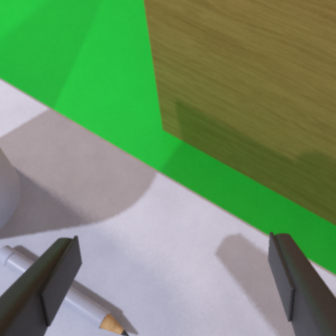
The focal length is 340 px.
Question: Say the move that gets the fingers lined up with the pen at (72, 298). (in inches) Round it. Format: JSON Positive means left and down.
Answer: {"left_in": 2, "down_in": 2}

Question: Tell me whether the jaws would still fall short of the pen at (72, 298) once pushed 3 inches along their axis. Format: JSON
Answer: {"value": false}

